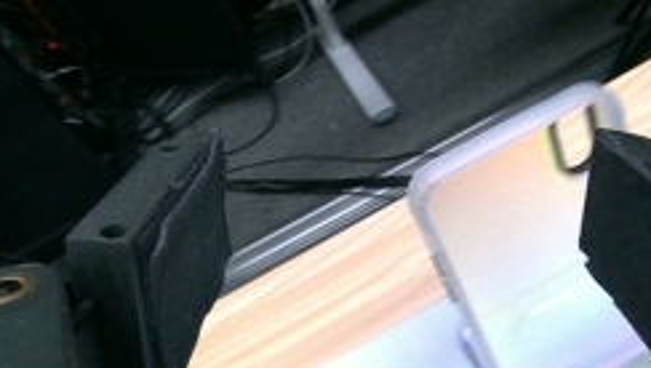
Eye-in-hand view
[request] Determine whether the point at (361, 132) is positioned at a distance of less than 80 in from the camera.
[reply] yes
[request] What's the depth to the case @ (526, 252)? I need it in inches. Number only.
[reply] 7.9
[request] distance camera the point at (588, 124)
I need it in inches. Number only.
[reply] 6.9
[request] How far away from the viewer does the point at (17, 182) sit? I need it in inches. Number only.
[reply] 49.7
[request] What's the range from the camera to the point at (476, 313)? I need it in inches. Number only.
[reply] 8.3
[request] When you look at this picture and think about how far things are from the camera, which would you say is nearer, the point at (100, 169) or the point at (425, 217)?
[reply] point at (425, 217)
